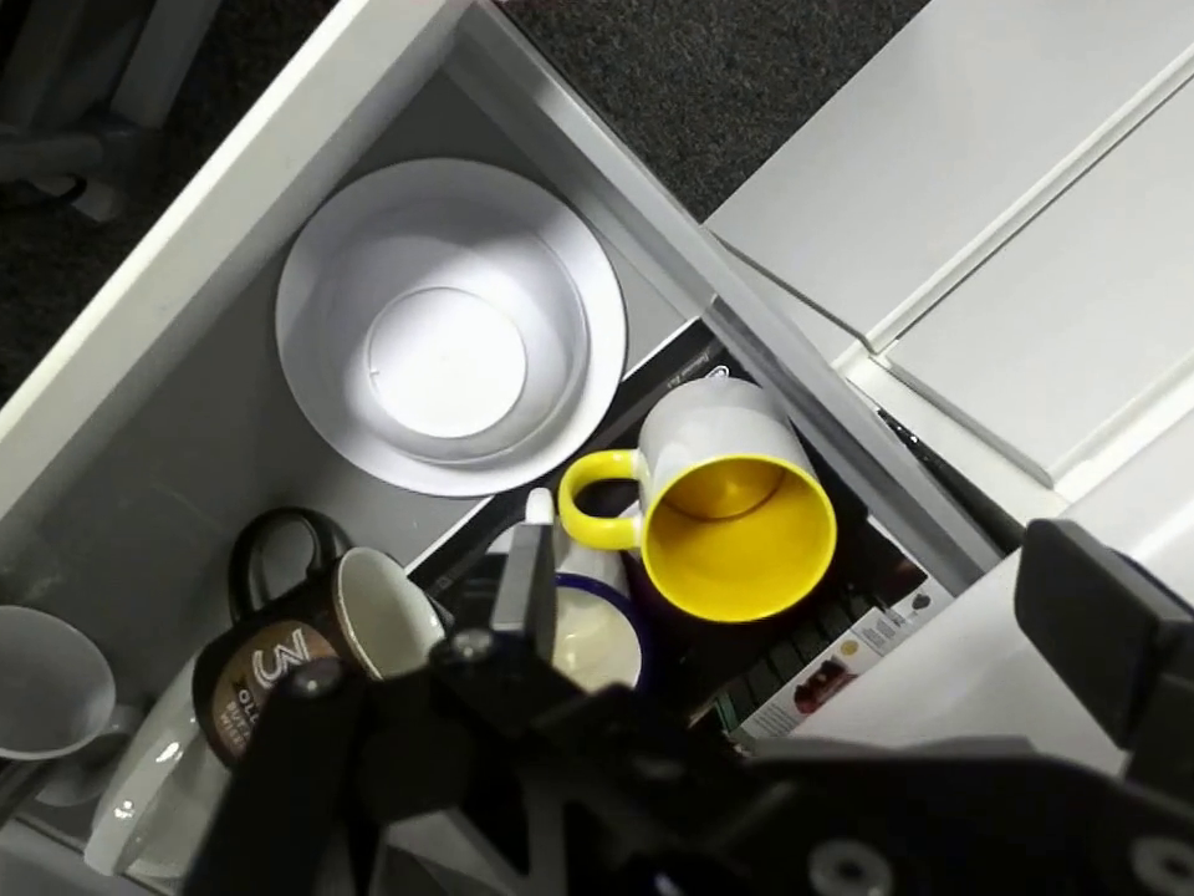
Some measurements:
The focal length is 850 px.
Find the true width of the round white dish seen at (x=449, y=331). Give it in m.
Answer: 0.166 m.
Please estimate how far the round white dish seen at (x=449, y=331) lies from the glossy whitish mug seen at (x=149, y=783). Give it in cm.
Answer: 25.8 cm.
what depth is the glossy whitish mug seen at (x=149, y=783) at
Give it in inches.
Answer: 15.8 in.
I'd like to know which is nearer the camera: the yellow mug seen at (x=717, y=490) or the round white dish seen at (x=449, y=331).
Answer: The round white dish.
